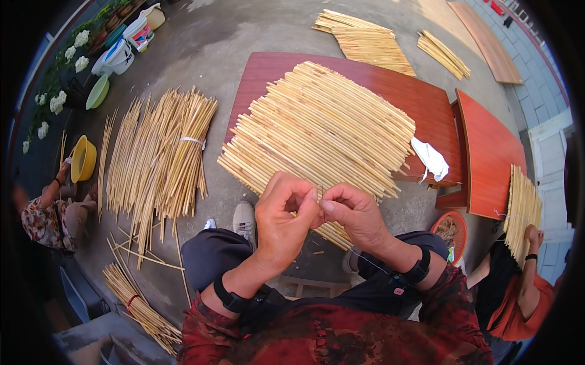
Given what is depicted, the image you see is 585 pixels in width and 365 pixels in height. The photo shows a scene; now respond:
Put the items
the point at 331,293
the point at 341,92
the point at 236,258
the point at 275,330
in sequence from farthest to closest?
the point at 331,293 > the point at 341,92 > the point at 236,258 > the point at 275,330

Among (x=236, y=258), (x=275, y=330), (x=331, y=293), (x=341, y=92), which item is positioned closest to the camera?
(x=275, y=330)

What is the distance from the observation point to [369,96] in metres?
0.544

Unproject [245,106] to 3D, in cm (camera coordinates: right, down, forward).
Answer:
(-15.3, -23.9, 55.6)

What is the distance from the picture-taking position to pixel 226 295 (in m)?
0.219

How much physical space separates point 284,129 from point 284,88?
15.4 centimetres

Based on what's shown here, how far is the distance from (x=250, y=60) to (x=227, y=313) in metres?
0.775

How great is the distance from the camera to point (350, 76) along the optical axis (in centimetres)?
60.3

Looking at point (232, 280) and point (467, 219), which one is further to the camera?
point (467, 219)

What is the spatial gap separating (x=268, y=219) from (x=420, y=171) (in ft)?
1.849

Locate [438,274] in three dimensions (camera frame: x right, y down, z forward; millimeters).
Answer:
(248, 160, 216)

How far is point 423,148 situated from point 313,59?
1.715 ft

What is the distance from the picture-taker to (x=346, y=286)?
25.01 inches

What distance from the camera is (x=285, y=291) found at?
659 mm

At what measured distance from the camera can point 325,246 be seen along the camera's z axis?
0.690m

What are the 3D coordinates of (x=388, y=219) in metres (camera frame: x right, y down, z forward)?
(0.400, 0.163, 0.700)

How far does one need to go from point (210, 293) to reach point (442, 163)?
28.91 inches

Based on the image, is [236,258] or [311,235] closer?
[236,258]

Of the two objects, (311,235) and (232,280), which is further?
(311,235)

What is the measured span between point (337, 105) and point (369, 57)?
1.861ft

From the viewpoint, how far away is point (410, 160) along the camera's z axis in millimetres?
518

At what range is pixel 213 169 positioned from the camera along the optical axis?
29.63 inches

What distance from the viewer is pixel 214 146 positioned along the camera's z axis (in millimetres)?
766
